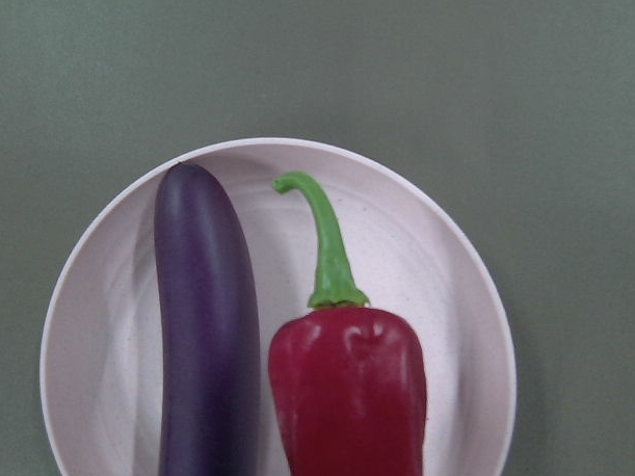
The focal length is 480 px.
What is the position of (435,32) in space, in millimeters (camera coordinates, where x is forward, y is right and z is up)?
(233, 57, 99)

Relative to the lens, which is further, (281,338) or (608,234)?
(608,234)

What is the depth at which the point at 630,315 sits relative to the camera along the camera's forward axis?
0.219 metres

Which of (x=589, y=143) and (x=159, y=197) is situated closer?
(x=159, y=197)

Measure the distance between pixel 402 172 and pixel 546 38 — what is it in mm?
93

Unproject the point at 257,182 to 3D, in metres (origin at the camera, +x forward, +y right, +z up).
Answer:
(0.223, -0.028, 0.026)

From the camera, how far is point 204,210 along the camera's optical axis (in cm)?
19.8

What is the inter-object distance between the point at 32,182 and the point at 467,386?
0.231 metres

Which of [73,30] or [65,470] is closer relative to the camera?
[65,470]

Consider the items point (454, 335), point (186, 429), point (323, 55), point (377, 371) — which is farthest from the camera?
point (323, 55)

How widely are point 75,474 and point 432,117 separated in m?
0.230

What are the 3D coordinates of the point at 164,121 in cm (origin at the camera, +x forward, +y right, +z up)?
(24.2, -7.6, 5.8)

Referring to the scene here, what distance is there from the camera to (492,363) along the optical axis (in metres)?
0.196

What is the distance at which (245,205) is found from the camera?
0.746ft

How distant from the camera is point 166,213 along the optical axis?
19.7cm

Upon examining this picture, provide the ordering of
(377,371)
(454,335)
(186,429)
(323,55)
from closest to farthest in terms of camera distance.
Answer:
(377,371) → (186,429) → (454,335) → (323,55)

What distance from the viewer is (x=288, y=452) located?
5.11 inches

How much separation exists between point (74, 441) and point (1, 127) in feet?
0.528

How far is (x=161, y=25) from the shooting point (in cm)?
24.5

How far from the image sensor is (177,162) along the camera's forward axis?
205mm

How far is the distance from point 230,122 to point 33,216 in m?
0.111

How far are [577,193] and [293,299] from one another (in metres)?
0.141

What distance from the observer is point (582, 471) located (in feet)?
0.713
